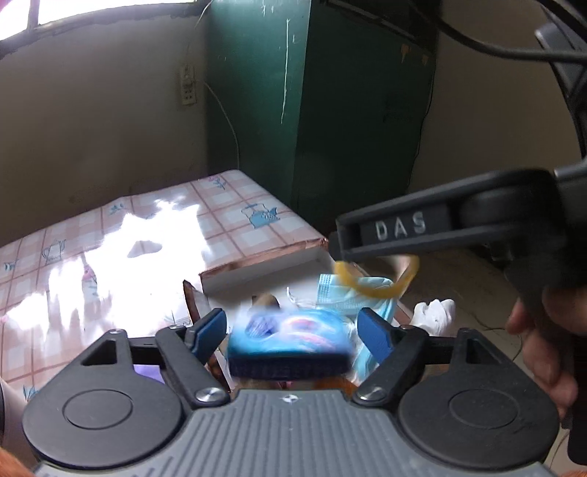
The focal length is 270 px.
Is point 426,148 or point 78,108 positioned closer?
point 78,108

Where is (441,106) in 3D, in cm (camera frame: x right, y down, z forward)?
(65.0, -62.7, 94.6)

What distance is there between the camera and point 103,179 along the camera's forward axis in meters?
0.842

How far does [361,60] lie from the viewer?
0.621m

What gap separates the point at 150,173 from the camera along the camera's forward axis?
38.62 inches

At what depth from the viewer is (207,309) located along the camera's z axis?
284mm

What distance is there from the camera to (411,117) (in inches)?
36.97

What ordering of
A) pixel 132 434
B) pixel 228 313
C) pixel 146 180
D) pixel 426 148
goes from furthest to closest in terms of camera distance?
pixel 426 148
pixel 146 180
pixel 228 313
pixel 132 434

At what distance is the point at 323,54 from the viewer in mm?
545

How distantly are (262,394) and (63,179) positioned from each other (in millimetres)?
1103

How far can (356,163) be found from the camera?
2.874ft

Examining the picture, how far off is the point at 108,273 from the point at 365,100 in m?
0.799

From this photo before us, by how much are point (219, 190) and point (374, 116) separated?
0.598m

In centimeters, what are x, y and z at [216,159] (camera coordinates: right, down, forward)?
(-31.7, -37.8, 106.3)

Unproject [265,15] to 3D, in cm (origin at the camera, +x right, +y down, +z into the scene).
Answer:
(-7.6, -64.5, 54.3)

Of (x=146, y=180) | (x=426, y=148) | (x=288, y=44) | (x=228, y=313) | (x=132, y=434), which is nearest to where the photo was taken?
(x=132, y=434)

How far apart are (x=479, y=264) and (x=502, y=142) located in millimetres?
565

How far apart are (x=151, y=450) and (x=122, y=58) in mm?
1086

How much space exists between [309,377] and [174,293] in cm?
24.2

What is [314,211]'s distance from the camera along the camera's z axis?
0.873 meters

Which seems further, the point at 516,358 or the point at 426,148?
the point at 426,148

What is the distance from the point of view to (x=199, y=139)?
1.047 meters

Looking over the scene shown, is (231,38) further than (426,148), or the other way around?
(426,148)
